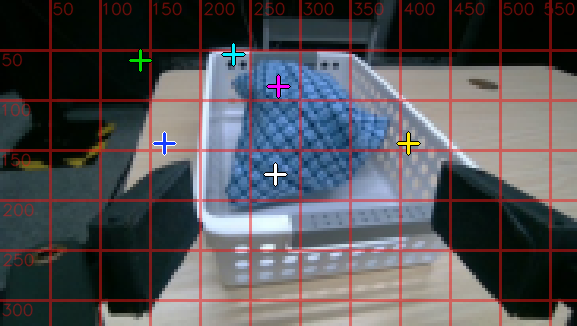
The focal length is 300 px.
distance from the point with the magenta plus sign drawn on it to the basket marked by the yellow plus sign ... 4.7 inches.
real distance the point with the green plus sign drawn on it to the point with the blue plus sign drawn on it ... 55.9 inches.
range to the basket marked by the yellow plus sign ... 9.8 inches.
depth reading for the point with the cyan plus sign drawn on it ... 13.2 inches.
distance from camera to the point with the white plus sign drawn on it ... 8.5 inches.
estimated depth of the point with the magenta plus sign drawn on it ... 9.4 inches.
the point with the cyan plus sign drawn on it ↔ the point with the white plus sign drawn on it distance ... 7.2 inches.
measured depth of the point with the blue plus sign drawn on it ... 12.4 inches.
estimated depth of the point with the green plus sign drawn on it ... 58.8 inches.
